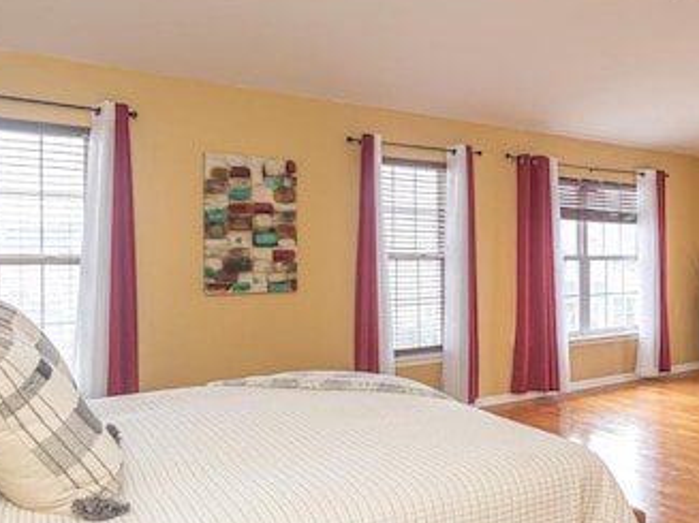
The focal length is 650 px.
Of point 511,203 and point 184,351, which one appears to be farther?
point 511,203

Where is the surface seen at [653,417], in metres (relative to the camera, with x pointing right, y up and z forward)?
(2.28, -1.18, 4.52)

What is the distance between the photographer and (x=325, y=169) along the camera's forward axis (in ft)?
15.0

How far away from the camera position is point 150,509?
136 centimetres

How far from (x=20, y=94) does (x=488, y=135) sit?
3.13m

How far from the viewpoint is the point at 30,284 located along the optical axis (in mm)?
3912

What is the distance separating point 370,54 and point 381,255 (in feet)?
4.45

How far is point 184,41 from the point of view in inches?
148

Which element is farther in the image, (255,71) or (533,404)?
(533,404)

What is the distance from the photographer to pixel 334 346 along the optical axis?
4.58m

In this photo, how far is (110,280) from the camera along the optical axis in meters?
3.88

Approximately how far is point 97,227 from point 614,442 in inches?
131

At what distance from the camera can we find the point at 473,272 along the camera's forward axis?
4.83 meters

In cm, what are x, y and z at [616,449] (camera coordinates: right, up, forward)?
(167, -118, 381)

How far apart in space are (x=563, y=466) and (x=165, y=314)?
9.95 ft

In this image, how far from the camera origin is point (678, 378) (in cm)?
586

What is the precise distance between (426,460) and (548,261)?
398 centimetres

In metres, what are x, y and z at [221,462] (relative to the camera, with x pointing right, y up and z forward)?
(-0.29, -0.48, 1.63)

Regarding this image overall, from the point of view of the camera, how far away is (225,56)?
3.94m

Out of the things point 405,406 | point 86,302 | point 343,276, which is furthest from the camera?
point 343,276

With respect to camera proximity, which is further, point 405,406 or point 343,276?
point 343,276

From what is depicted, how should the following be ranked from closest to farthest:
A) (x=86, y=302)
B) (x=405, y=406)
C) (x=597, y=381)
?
(x=405, y=406)
(x=86, y=302)
(x=597, y=381)

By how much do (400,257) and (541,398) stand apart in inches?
70.0
